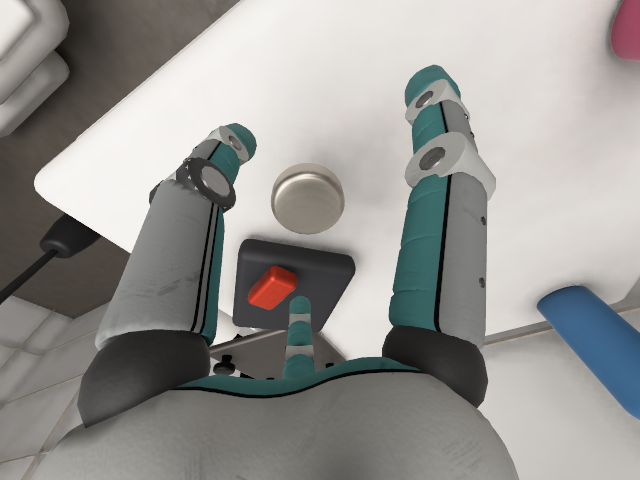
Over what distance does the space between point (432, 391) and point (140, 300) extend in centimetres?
5.0

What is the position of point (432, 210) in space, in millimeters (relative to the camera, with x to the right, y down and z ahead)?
(26, -7, 54)

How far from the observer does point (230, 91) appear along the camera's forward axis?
0.518ft

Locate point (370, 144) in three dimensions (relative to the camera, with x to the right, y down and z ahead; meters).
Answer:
(0.042, -0.079, 0.188)

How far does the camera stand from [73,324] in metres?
1.783

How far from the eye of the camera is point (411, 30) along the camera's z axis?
0.469 feet

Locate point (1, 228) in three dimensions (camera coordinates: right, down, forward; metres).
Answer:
(-1.753, -0.063, 1.252)

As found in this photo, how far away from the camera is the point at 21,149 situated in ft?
3.268

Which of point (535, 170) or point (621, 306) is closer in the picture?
point (535, 170)

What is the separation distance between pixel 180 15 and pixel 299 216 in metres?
1.053

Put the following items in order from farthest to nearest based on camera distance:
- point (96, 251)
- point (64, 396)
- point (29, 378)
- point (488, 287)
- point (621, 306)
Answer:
1. point (29, 378)
2. point (96, 251)
3. point (64, 396)
4. point (621, 306)
5. point (488, 287)

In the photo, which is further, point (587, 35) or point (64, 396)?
point (64, 396)

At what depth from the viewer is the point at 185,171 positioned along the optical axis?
2.44 inches

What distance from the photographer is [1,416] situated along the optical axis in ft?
4.407

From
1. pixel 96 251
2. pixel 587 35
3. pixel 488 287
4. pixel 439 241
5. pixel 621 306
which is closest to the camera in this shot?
pixel 439 241

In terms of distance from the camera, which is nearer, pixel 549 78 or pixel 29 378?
pixel 549 78

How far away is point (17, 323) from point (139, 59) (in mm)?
2066

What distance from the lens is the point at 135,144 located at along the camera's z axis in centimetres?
17.7

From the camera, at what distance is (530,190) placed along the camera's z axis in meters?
0.229

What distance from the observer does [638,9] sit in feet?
0.433

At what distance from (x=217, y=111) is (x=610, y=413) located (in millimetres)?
686

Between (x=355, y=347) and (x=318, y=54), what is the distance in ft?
1.487

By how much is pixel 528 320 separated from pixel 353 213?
0.433 meters
